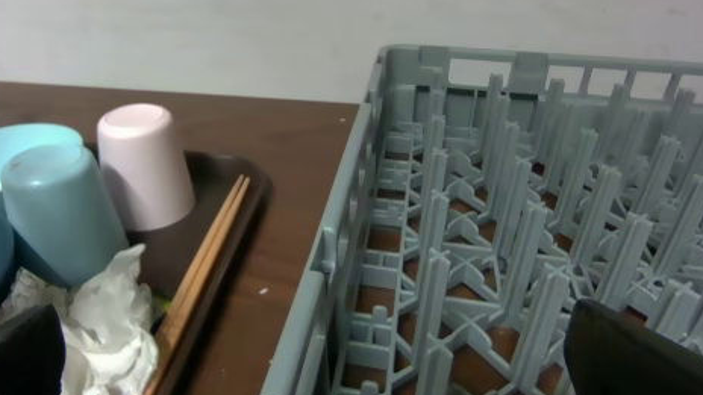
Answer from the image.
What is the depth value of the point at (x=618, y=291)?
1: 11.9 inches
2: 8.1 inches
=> 1
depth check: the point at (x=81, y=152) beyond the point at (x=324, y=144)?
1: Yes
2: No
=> 2
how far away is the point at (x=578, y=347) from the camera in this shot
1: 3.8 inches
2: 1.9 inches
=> 1
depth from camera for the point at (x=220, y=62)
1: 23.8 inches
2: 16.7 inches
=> 1
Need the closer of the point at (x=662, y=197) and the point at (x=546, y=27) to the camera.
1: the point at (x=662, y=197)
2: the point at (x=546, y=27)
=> 1
